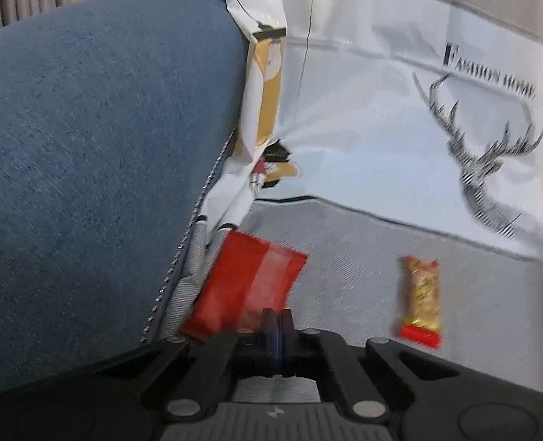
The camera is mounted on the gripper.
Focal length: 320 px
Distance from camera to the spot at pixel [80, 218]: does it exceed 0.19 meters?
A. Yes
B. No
B. No
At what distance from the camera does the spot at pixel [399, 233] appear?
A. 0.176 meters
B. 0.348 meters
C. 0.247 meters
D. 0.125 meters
C. 0.247 meters
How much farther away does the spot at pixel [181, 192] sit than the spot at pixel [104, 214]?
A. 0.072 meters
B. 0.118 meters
A. 0.072 meters
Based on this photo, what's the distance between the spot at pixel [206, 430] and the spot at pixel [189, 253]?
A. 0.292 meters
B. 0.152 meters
B. 0.152 meters
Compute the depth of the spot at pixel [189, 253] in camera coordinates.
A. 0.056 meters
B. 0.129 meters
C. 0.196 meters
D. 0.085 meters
C. 0.196 meters
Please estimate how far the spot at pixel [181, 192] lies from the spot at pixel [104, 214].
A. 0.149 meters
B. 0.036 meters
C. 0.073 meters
C. 0.073 meters
